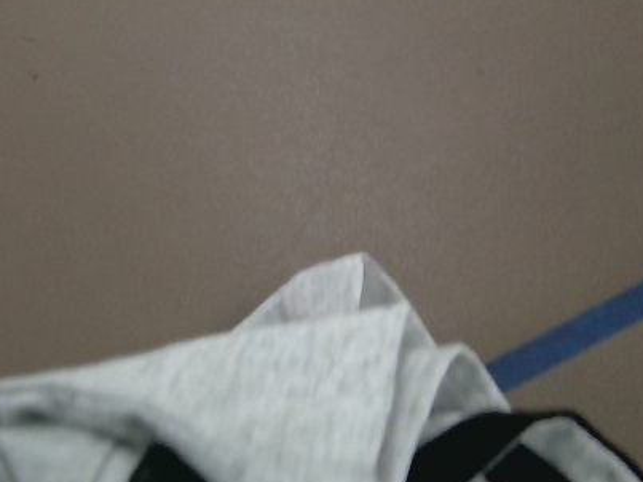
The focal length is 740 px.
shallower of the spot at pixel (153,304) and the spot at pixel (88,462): The spot at pixel (88,462)
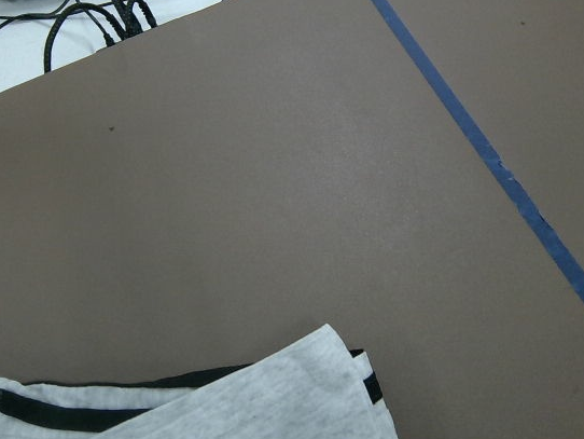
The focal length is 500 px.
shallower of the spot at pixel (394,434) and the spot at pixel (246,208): The spot at pixel (394,434)
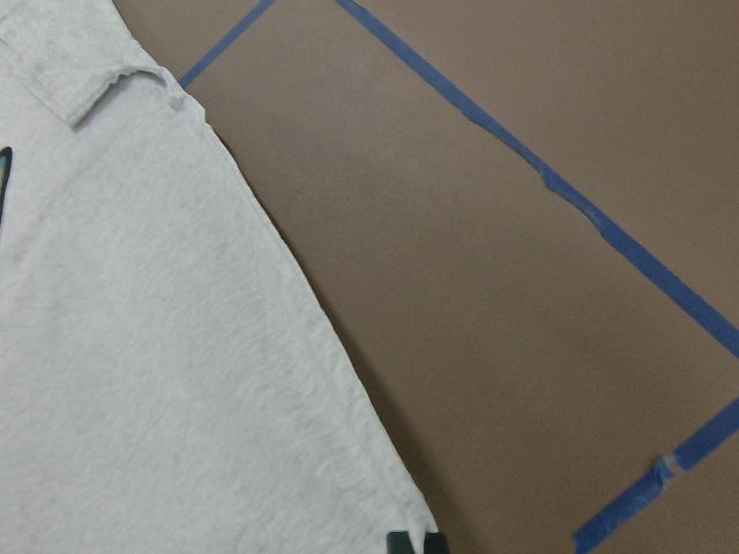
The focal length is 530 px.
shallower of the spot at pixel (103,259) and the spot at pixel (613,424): The spot at pixel (613,424)
